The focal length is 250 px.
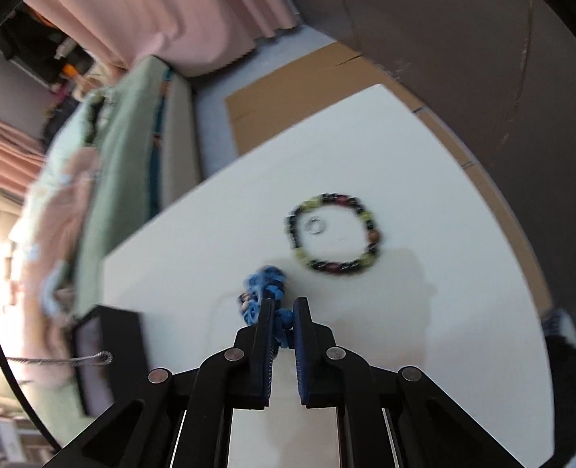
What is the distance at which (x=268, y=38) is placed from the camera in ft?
3.91

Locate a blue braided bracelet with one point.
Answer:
(264, 288)

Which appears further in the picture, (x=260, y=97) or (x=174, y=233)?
(x=260, y=97)

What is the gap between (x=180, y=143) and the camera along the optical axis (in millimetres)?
774

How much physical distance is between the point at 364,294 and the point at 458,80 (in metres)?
0.61

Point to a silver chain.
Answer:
[57,359]

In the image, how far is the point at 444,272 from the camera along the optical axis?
0.13 meters

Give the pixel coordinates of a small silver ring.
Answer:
[314,225]

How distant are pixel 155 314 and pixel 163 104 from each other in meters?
0.91

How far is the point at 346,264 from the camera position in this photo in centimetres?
15.4

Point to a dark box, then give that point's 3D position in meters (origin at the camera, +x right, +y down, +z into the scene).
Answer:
(114, 349), at (-0.159, 0.105, 0.168)

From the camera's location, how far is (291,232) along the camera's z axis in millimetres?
181

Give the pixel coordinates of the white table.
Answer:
(417, 308)

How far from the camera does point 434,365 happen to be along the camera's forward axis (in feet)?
0.37

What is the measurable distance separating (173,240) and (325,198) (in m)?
0.16

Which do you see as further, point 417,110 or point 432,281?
point 417,110

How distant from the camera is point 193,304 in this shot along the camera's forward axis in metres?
0.20

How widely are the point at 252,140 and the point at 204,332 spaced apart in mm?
829

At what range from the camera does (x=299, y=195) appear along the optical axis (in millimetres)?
192

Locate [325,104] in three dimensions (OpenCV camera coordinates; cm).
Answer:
(13.8, -46.9, 80.6)

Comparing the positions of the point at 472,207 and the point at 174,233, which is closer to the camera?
the point at 472,207

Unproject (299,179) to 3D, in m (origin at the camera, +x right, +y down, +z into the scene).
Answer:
(0.009, -0.044, 0.197)
